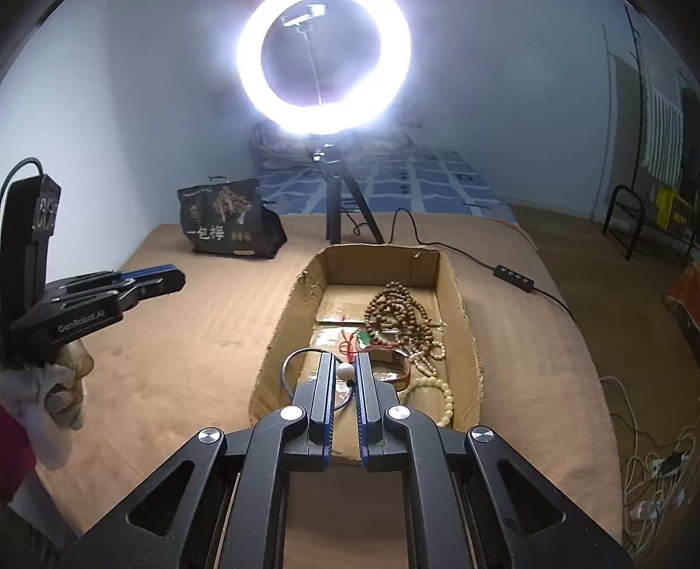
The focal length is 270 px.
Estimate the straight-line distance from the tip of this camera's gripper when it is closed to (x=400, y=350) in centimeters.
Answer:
14.6

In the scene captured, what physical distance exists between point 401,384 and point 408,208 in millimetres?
513

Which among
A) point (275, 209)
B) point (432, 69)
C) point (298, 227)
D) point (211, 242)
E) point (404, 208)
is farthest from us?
point (432, 69)

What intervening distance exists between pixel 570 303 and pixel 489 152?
104.4 centimetres

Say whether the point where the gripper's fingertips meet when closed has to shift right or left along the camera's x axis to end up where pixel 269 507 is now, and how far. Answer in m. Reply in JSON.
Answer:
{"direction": "left", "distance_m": 0.016}

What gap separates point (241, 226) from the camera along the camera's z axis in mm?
461

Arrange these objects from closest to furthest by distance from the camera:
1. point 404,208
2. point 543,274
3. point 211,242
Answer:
point 543,274, point 211,242, point 404,208

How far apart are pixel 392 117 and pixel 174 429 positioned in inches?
45.63

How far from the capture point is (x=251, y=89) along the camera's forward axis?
313mm

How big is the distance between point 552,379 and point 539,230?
4.395 ft

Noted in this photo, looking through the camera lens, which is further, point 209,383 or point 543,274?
point 543,274

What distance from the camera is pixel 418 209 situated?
24.68 inches

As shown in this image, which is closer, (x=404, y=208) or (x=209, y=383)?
(x=209, y=383)

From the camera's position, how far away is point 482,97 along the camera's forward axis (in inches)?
43.15

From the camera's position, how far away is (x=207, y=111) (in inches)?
30.07

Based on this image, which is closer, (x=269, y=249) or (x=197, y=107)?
(x=269, y=249)

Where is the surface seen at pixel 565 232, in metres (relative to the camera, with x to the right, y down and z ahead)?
(1.300, -0.346, 1.160)

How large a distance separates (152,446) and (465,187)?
97.5cm

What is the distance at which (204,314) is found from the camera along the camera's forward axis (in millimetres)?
374

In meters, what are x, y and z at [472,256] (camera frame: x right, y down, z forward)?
(0.222, -0.060, 0.428)

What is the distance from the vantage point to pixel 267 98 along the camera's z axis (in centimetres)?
32.1

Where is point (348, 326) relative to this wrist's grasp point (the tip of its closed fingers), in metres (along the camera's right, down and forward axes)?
(0.004, 0.006, 0.194)

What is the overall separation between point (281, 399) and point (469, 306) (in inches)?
10.38

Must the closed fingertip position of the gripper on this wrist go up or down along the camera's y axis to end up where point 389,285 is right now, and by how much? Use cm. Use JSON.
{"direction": "up", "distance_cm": 4.4}

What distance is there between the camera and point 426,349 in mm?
277

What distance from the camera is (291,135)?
1029 mm

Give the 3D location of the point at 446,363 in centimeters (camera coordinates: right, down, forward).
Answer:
(11.0, 7.8, 26.6)
